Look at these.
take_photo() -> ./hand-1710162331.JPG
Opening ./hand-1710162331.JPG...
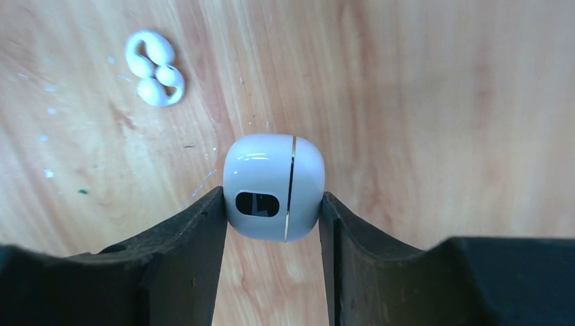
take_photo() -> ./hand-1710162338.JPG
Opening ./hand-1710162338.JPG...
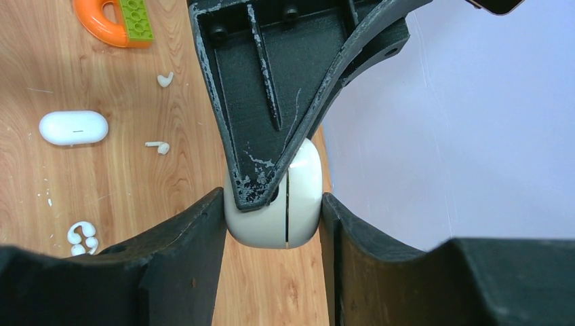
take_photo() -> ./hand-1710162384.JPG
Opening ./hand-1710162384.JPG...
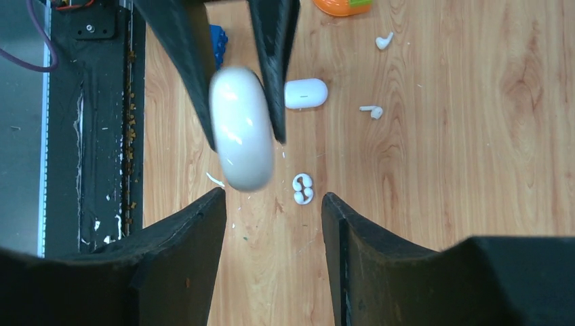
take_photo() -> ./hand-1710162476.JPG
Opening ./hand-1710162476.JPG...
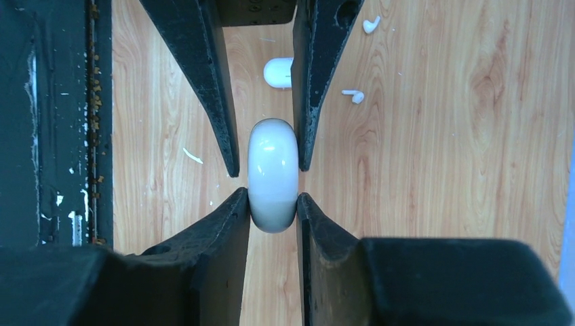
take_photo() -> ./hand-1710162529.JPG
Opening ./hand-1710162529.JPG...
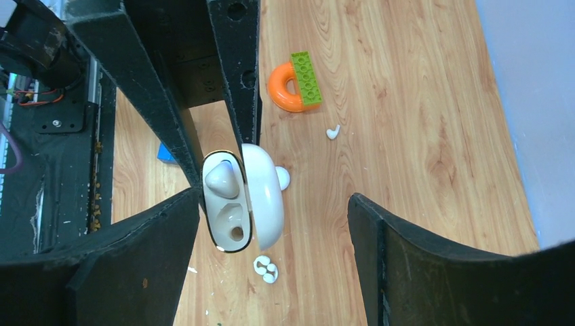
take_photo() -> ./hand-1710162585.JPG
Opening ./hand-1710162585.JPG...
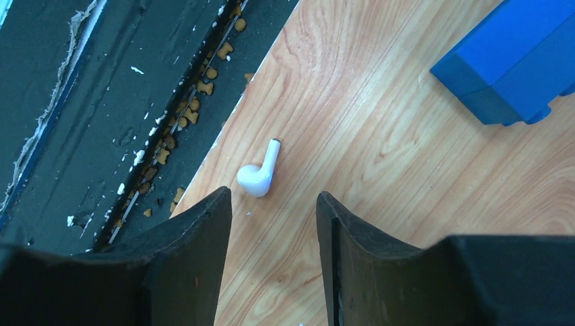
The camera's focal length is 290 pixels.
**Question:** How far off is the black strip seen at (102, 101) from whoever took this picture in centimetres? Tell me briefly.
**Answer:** The camera is 17.4 cm from the black strip seen at (102, 101).

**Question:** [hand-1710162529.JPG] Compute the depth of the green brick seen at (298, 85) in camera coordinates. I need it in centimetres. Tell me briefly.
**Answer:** Estimated at 48.9 cm.

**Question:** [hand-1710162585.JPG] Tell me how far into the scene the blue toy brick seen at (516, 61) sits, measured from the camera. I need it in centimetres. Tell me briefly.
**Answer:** About 11.0 cm.

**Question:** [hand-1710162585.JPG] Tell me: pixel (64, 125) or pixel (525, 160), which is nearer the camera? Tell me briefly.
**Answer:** Should be pixel (525, 160).

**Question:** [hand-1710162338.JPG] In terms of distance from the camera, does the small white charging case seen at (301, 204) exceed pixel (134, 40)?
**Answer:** No

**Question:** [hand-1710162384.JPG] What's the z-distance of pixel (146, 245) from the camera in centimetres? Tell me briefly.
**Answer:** Its depth is about 7.9 cm.

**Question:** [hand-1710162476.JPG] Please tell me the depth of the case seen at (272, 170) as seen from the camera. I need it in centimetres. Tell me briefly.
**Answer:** Somewhere near 12.3 cm.

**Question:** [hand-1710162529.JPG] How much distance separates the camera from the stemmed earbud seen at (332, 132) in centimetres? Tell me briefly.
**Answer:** That's 50.0 cm.

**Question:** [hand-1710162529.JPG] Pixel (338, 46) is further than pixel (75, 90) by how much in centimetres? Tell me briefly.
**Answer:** by 8.5 cm

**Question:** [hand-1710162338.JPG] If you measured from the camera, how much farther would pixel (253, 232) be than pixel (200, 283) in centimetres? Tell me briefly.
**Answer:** It's 2.1 cm farther away.

